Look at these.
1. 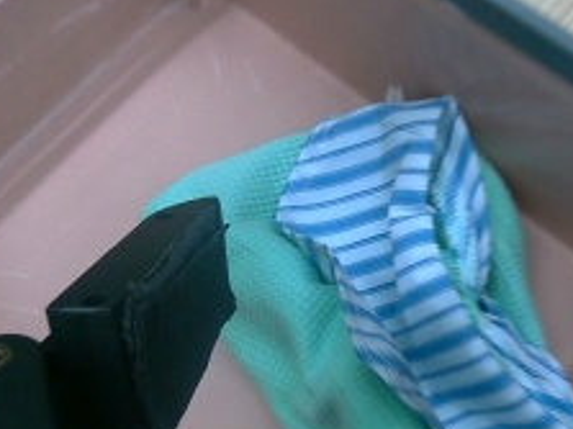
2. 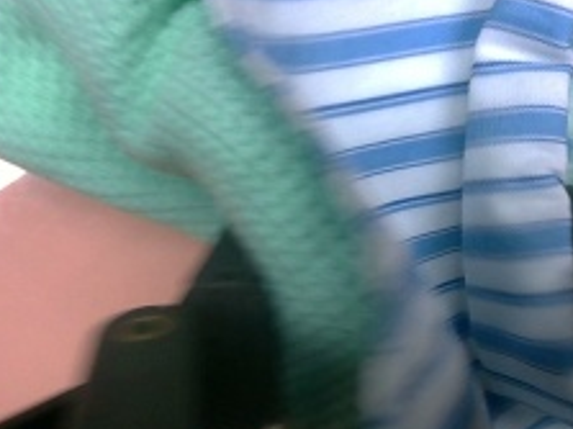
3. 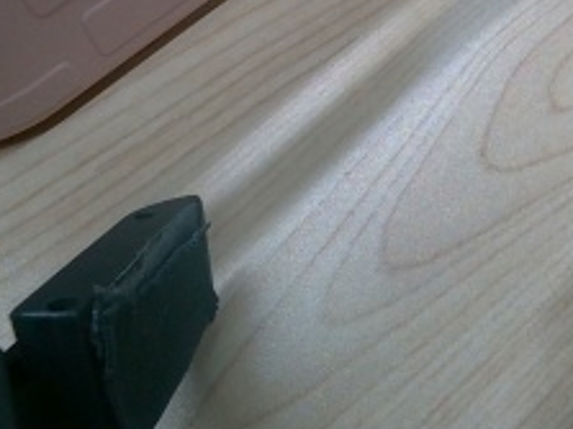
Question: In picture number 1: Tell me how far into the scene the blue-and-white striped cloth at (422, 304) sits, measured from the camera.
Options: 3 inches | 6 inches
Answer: 6 inches

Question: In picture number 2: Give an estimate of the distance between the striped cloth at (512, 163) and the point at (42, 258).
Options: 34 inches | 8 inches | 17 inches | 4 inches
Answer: 4 inches

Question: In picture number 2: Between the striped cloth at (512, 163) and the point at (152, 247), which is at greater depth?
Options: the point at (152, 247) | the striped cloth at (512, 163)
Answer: the point at (152, 247)

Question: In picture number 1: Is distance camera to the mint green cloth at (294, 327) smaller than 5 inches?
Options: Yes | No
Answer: No

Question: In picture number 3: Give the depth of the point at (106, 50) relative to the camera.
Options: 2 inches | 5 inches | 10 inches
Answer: 5 inches

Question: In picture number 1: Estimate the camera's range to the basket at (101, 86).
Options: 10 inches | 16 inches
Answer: 10 inches

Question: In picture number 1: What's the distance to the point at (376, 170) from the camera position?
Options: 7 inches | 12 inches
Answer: 7 inches

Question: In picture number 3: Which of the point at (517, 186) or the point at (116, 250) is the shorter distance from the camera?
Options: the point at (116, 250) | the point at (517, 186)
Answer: the point at (116, 250)

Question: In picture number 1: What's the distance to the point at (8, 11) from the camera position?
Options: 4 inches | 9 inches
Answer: 9 inches

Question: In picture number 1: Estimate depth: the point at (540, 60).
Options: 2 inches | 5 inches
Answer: 5 inches

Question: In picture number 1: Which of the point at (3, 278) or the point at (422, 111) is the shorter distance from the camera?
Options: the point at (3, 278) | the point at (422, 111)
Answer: the point at (422, 111)

